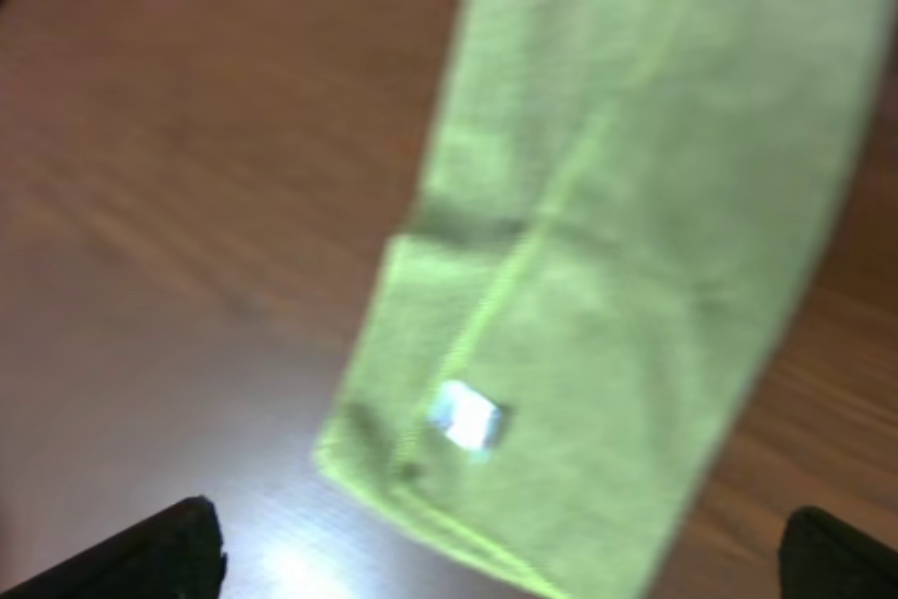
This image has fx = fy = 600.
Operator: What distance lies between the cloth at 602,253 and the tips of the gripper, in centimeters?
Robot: 20.9 cm
